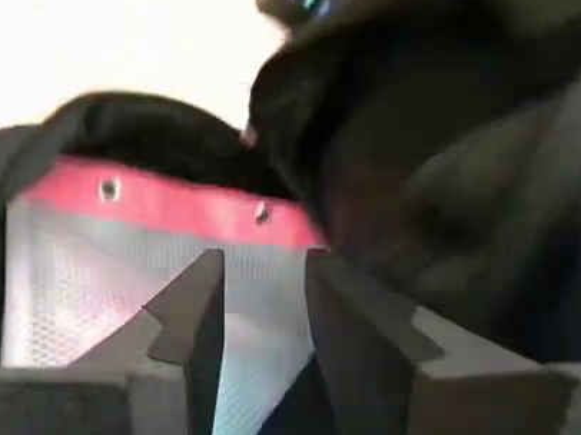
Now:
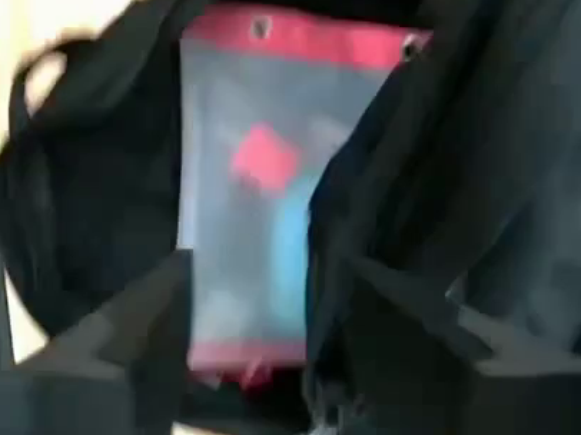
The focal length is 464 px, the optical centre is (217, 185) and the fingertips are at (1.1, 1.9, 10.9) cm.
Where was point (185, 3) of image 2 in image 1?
[29, 153]
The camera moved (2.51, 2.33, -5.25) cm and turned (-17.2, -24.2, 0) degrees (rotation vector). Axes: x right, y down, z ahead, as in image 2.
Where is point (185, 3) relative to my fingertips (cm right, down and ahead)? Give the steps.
Same point in image 1: (29, 153)
Lens distortion: small
Corrected for the turn = (29, 153) rotated by (17.2, 24.2, 0) degrees = (231, 12)
Parallax in x = 231 - 185 = 46 px
Pixels from centre = 231 - 217 = 14 px
Depth = (focal length * move right - pixels from centre * move ahead) / parallax = (464 * 2.51 - 14 * (-5.25)) / 46 = (1164.64 - (-73.5)) / 46 = 1238.14 / 46 = 26.9 cm
Right of the camera = (x - centre x) * depth / focal length = (185 - 217) * 26.9 / 464 = -1.9 cm
Down from the camera = (y - centre y) * depth / focal length = (3 - 185) * 26.9 / 464 = -10.6 cm
From the fingertips = (right, down, depth) - fingertips = (-1.9, -10.6, 26.9) - (1.1, 1.9, 10.9) = (-3.0, -12.5, 16.0) cm
Between the fingers? no
